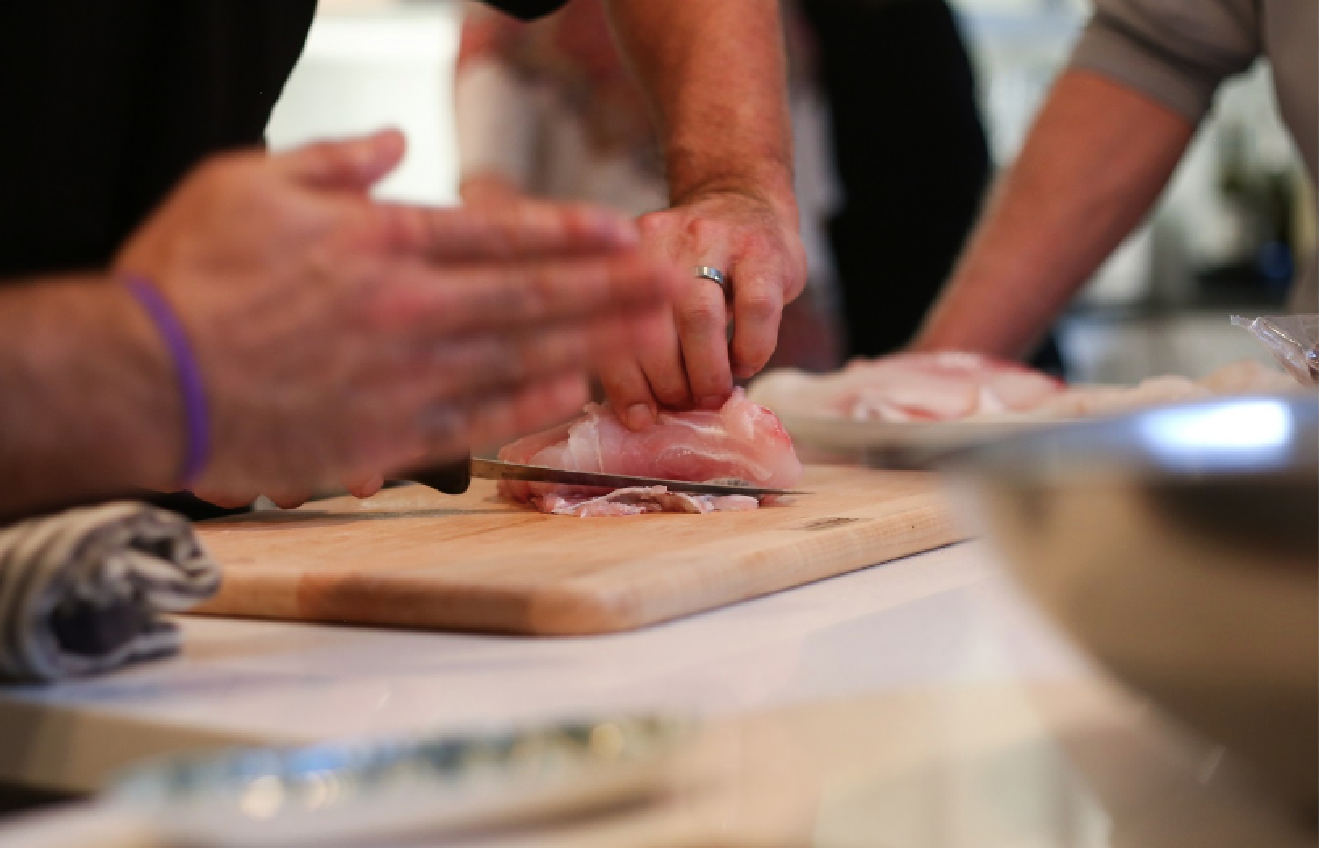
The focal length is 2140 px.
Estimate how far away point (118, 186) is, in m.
1.156
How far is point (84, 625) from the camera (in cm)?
73.6
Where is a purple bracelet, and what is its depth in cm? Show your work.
Position in the image: (184, 375)
Edge pixels: (146, 278), (201, 474)
Size in pixels = sqrt((201 - 146)^2 + (474 - 278)^2) = 204 px
True size: about 6.6 cm
Depth = focal length * true size / size in pixels = 2140 * 6.6 / 204 = 69.2 cm
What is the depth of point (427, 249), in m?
0.712
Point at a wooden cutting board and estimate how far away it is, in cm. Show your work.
Position in the image: (562, 556)
Edge pixels: (226, 575), (963, 537)
Size in pixels = sqrt((963 - 226)^2 + (575 - 537)^2) = 738 px
True size: about 30.0 cm
Depth = focal length * true size / size in pixels = 2140 * 30.0 / 738 = 87.0 cm
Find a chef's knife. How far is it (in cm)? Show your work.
Position in the image: (557, 475)
Edge pixels: (406, 475), (803, 491)
Size in pixels = sqrt((803 - 406)^2 + (491 - 475)^2) = 397 px
True size: about 18.7 cm
Depth = focal length * true size / size in pixels = 2140 * 18.7 / 397 = 100.8 cm
